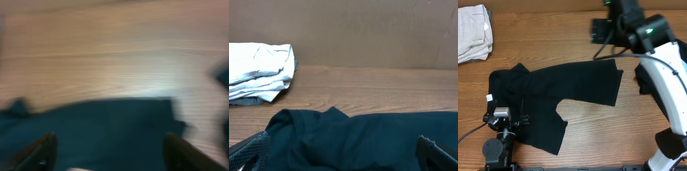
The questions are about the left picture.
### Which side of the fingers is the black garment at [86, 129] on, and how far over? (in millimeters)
61 mm to the left

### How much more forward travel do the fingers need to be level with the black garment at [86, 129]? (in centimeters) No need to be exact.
about 25 cm

